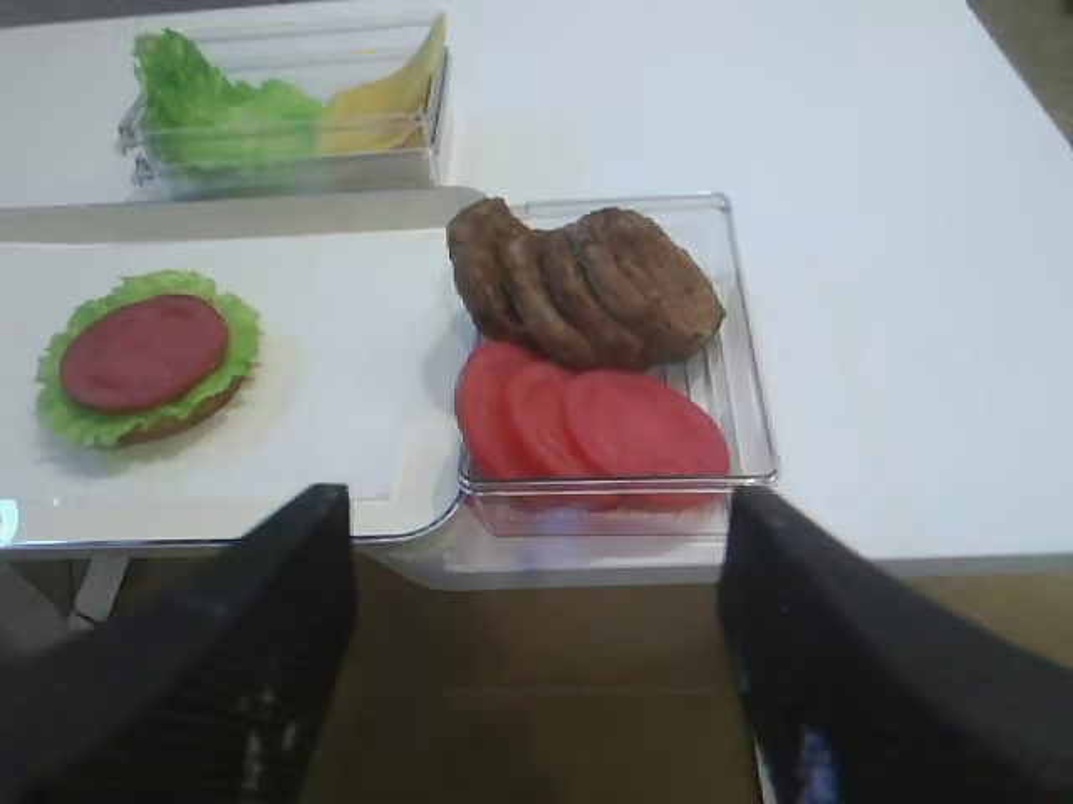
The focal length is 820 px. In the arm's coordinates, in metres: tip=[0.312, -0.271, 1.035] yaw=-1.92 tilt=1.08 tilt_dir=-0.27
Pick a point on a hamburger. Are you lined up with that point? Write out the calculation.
Hamburger: at (148, 355)
Going straight down, the gripper lands: below the image
Gap right in the image ≈ -0.229 m
Gap up in the image ≈ 0.223 m
Image right, in the arm's axes = (cos(yaw), sin(yaw)) = (cos(-1.92), sin(-1.92)) = (-0.342, -0.940)
Image up, in the arm's axes = (-sin(yaw), cos(yaw)) = (0.940, -0.342)
Move = gap right × image right + gap up × image up = -0.229 × (-0.342, -0.940) + 0.223 × (0.940, -0.342) = (0.288, 0.139) m
Target = tip + move = (0.312, -0.271) + (0.288, 0.139) = (0.600, -0.132) m
Length of the move = √(0.288² + 0.139²) = 0.320 m
Lined up (within 0.02 m)? 0.320 ≥ 0.02, so no
